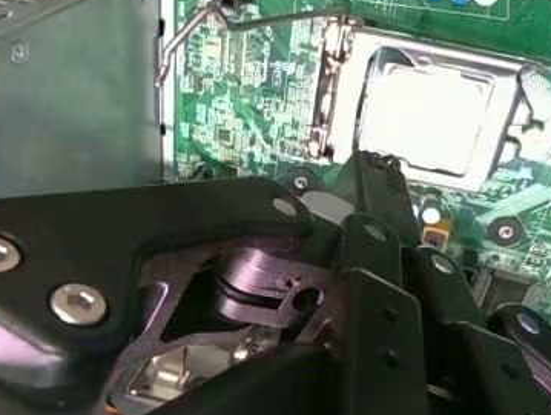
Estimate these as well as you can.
> checking depth order, the point at (49,372) or the cpu at (425,117) nearer the camera?
The point at (49,372).
> Compute the depth of the point at (361,406) in camera coordinates. I need it in mm. Roughly is fine.
70 mm.
> Give the depth of the point at (525,341) relative to the camera. I need it in mm. Roughly is fine.
110 mm.
